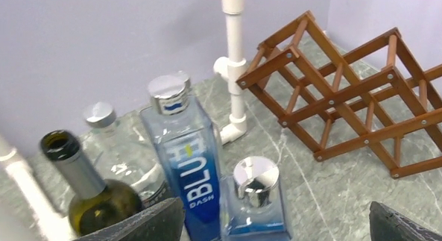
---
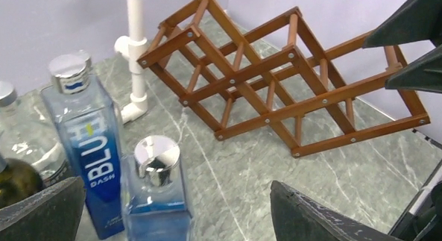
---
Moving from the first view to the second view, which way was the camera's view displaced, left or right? Right.
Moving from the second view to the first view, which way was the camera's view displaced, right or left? Left.
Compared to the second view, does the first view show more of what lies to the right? No.
